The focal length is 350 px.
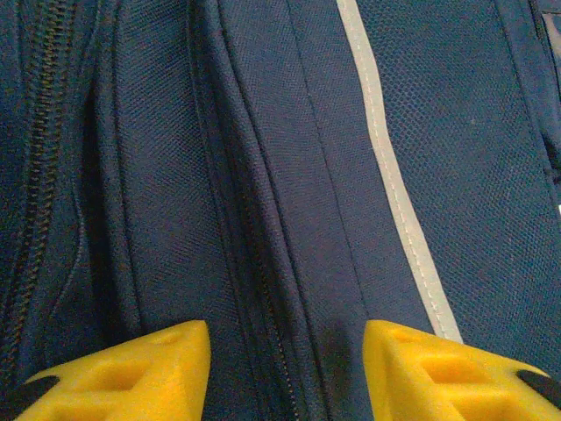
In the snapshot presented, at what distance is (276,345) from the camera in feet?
0.30

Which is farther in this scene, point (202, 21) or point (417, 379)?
point (202, 21)

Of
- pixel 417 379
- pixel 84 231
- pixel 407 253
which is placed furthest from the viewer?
pixel 407 253

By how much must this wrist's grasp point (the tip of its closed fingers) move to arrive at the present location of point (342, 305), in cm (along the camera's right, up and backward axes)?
(1.6, 0.8, -0.4)

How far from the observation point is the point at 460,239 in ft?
0.42

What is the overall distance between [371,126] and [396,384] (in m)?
0.08

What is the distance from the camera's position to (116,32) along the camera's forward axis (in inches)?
3.34

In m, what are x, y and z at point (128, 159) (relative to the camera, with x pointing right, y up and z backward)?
(-0.038, 0.013, -0.086)

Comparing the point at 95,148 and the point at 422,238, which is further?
the point at 422,238

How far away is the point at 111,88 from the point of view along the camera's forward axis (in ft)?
0.28

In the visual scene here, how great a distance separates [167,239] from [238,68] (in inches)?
1.88

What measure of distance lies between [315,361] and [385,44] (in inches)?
4.18

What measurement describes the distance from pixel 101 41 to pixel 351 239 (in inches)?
3.34

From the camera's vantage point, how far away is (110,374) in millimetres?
71

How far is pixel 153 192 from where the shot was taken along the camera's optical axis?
0.09m

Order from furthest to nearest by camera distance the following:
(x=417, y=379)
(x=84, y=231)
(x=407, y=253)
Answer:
(x=407, y=253) > (x=84, y=231) > (x=417, y=379)

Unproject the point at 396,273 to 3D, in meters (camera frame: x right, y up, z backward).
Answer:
(0.039, -0.021, -0.115)

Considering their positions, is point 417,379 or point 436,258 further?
point 436,258

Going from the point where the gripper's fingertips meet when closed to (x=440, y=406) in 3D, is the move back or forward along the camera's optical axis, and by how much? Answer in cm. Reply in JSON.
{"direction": "back", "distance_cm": 3.9}

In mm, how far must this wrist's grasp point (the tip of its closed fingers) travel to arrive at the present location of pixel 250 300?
14

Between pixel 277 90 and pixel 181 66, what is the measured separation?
2.8 cm

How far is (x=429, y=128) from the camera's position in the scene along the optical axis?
4.92 inches

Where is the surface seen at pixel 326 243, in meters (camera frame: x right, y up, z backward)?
(0.013, -0.009, -0.097)

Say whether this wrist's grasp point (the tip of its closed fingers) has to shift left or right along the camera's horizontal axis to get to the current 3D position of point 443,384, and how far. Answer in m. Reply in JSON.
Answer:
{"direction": "right", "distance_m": 0.027}

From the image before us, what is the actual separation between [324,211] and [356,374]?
47mm

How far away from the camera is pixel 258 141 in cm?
8.7

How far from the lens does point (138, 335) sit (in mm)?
84
